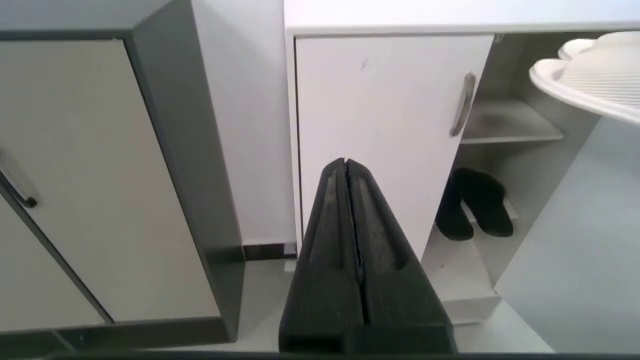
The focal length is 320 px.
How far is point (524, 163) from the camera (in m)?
0.659
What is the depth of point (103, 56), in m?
0.372
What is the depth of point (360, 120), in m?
0.449
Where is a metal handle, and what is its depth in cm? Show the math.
Position in the image: (470, 78)
Opposite edges: (455, 136), (472, 74)
Span in the image = sqrt((472 - 455)^2 + (136 - 74)^2) = 64 px
Actual span: about 9.0 cm
Distance = focal length * actual span / span in the image = 320 * 9.0 / 64 = 45.0 cm
